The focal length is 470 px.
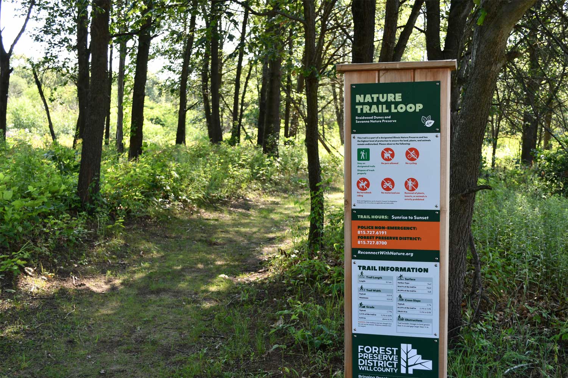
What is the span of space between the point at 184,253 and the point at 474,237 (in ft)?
15.8

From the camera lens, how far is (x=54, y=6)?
1412 cm

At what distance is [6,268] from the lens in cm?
584

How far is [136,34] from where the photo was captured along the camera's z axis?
345 inches

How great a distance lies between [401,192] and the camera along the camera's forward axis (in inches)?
118

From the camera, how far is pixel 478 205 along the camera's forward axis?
26.4ft

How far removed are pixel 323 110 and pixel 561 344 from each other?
3356cm

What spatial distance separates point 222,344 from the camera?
4.94 meters

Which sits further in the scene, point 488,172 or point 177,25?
point 177,25

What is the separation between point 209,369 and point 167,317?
149 cm

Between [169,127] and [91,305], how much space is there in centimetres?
4938

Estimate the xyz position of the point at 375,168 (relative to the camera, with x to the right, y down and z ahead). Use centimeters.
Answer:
(60, -13, 304)

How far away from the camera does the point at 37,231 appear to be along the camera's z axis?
683cm

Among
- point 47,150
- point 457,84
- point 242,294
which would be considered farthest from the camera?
point 47,150

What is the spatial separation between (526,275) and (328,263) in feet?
8.40

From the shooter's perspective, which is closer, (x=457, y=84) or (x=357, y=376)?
(x=357, y=376)

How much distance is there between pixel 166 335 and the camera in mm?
5176

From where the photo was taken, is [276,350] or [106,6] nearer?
[276,350]

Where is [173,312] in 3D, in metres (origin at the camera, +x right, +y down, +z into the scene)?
(-1.38, 1.55, 5.84)

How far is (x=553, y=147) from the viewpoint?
1745 centimetres

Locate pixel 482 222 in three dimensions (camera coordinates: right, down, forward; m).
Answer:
(2.93, 0.49, 6.86)

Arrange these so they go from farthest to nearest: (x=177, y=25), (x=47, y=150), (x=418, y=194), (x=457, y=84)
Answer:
1. (x=177, y=25)
2. (x=47, y=150)
3. (x=457, y=84)
4. (x=418, y=194)

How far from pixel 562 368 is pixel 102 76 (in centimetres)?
812
